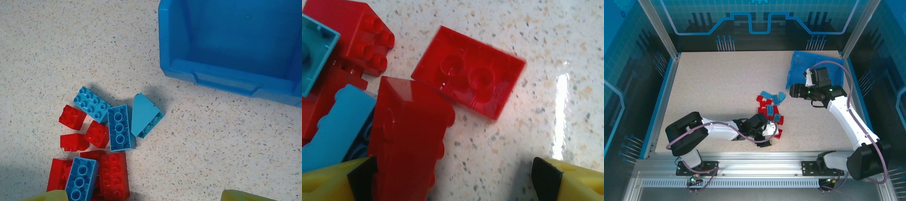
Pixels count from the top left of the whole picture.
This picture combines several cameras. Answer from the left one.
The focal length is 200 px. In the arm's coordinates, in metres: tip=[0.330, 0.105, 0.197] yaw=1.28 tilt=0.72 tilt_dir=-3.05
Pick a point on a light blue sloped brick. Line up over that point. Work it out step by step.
Light blue sloped brick: pixel (145, 115)
Going straight down, the gripper lands at: (187, 177)
Gap right in the picture ~ -0.047 m
Gap up in the picture ~ 0.080 m
Picture right, in the arm's axes = (cos(yaw), sin(yaw)) = (cos(1.28), sin(1.28)) = (0.287, 0.958)
Picture up, in the arm's axes = (-sin(yaw), cos(yaw)) = (-0.958, 0.287)
Move = gap right * picture right + gap up * picture up = -0.047 * (0.287, 0.958) + 0.080 * (-0.958, 0.287) = (-0.090, -0.022) m
Goal = tip + move = (0.330, 0.105) + (-0.090, -0.022) = (0.240, 0.083) m
Distance to move = sqrt((-0.090)**2 + (-0.022)**2) = 0.093 m
Lined up before the move (within 0.02 m)? 0.093 >= 0.02, so no
